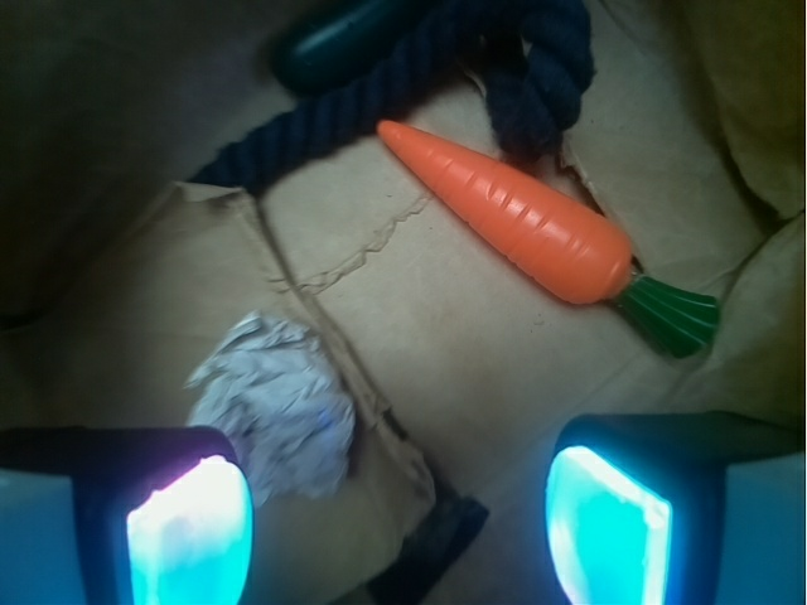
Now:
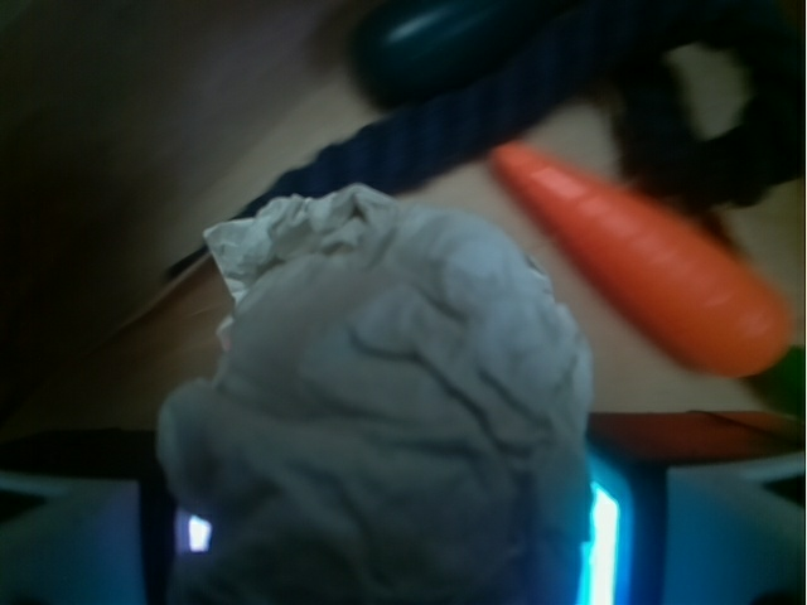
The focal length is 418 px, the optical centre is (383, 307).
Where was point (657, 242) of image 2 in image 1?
[520, 186]
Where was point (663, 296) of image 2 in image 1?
[523, 227]
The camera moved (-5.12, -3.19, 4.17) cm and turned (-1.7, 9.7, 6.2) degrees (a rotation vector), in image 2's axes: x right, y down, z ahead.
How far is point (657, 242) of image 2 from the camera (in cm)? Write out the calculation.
Match in image 1: (520, 186)
Lens distortion: too large to triangulate
Estimated depth: about 10.1 cm
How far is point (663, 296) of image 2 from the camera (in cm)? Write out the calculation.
Match in image 1: (523, 227)
Lens distortion: too large to triangulate
Estimated depth: about 10.2 cm
